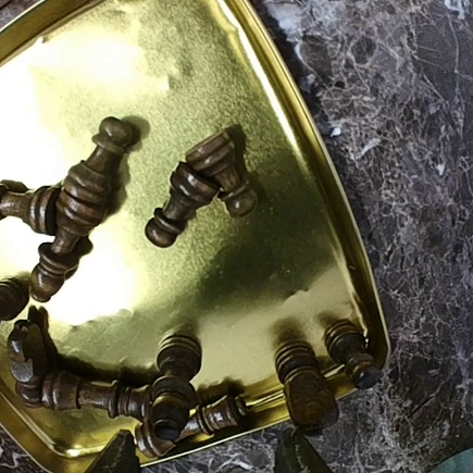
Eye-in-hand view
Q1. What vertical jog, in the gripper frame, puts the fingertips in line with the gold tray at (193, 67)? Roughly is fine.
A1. Up by 4 in

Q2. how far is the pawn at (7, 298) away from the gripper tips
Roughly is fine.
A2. About 4 in

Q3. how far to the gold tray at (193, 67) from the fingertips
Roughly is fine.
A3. About 5 in

